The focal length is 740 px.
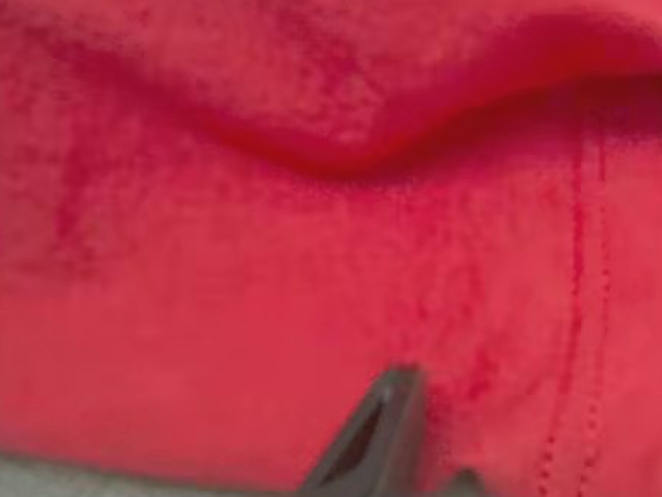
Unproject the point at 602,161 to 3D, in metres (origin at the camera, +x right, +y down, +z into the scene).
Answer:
(0.043, -0.015, 0.115)

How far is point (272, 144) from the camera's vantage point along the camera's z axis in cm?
13.3

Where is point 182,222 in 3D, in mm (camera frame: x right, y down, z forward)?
(-23, -4, 134)

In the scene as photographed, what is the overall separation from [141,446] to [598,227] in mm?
73

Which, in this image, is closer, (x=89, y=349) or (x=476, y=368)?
(x=476, y=368)

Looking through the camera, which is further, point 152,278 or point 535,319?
point 152,278

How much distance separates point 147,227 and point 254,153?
0.021 m

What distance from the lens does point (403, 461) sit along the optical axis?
0.090m

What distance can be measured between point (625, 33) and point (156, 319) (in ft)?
0.278

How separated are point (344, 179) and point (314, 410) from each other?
43 mm

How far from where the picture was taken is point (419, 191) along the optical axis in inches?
5.08

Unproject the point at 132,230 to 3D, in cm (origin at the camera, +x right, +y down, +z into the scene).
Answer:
(-3.0, -0.2, 13.4)

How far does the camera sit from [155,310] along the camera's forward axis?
127 millimetres

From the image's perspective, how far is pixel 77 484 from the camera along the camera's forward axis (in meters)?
0.119

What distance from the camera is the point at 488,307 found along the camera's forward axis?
0.357 ft

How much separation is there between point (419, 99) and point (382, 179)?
0.053 ft

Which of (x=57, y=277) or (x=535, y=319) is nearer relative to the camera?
(x=535, y=319)

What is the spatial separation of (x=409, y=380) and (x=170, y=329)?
0.043 meters

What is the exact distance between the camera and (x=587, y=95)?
4.91 inches

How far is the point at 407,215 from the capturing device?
0.127m

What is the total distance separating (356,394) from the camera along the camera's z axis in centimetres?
11.0
